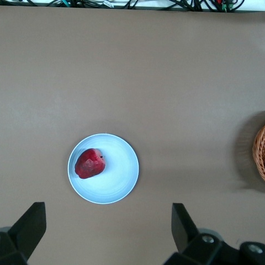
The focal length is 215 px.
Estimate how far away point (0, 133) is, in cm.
60.8
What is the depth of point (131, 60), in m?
0.618
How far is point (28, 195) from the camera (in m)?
0.614
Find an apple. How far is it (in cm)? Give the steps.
Pixel: (90, 163)
Edge pixels: (83, 152), (95, 175)
Span in the image = sqrt((95 - 83)^2 + (175 - 152)^2) = 26 px
Physical span ≈ 6.8 cm
Depth = focal length * physical span / span in the image = 215 * 6.8 / 26 = 56.2 cm
